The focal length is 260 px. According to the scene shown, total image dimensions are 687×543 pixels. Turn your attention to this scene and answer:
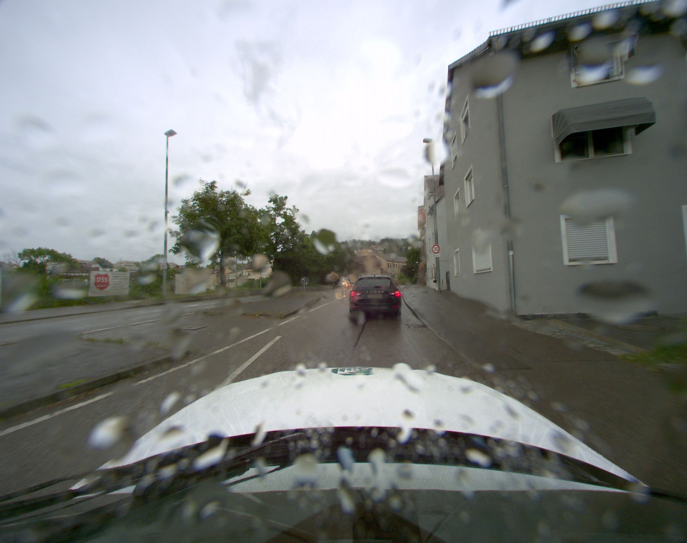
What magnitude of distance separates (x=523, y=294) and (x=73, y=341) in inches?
415

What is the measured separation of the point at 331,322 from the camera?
768 centimetres

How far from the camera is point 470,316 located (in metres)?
7.83

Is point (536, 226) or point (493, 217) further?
point (493, 217)

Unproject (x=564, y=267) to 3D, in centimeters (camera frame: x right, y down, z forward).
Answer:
(572, -7, 679)

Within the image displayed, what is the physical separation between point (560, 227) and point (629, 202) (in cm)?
164

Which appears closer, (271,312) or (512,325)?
(512,325)

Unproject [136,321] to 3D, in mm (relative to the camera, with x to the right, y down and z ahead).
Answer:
(-6752, 1624, 8189)

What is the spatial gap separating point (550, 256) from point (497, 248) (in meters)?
1.27

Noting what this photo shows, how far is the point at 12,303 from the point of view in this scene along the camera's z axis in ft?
39.2

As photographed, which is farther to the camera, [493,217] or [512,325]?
[493,217]

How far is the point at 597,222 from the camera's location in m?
6.73

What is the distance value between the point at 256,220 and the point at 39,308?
13551 mm

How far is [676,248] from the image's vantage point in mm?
6304

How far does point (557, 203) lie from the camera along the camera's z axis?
6.89m

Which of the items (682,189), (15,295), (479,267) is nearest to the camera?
(682,189)

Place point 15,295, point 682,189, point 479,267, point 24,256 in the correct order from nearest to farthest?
point 682,189 → point 479,267 → point 15,295 → point 24,256

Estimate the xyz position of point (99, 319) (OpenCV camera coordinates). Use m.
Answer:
(-8.37, 1.64, 8.65)

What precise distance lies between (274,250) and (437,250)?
18.7 m

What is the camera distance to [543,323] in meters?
6.36

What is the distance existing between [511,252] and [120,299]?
21840mm

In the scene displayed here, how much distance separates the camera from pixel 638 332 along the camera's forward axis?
489 cm

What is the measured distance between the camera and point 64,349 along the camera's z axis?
4636 millimetres
